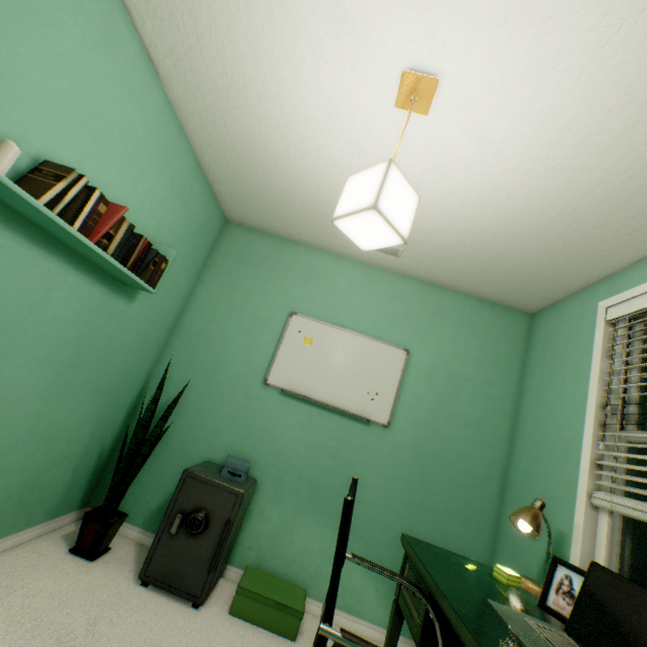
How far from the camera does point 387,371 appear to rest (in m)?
2.51

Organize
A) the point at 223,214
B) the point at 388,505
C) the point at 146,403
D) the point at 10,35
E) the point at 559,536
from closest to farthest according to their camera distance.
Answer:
1. the point at 10,35
2. the point at 559,536
3. the point at 388,505
4. the point at 146,403
5. the point at 223,214

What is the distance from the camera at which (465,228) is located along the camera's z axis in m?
1.98

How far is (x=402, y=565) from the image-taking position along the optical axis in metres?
1.63

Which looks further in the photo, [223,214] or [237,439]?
[223,214]

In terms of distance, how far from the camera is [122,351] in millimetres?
2098

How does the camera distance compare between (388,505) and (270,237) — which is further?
(270,237)

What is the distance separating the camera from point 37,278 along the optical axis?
1.41m

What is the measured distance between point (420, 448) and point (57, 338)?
2322 millimetres

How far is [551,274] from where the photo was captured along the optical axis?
2109 millimetres

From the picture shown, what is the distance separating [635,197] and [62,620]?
10.3 ft

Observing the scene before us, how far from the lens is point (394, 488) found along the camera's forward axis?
90.4 inches

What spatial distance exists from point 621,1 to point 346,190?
903mm

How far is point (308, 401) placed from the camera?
2.46 m

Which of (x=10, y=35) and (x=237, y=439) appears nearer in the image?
(x=10, y=35)

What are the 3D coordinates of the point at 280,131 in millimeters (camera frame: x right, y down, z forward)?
(-233, -1039, 1754)

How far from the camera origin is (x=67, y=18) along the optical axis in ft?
3.94

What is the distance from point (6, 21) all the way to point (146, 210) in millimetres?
912

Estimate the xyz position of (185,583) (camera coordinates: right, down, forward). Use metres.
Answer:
(-0.76, 1.43, 1.78)

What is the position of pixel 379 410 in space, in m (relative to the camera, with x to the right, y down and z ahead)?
(0.42, 0.66, 2.43)

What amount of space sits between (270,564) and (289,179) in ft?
8.37

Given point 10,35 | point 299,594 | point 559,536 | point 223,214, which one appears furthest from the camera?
point 223,214

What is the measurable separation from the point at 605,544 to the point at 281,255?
2673 millimetres
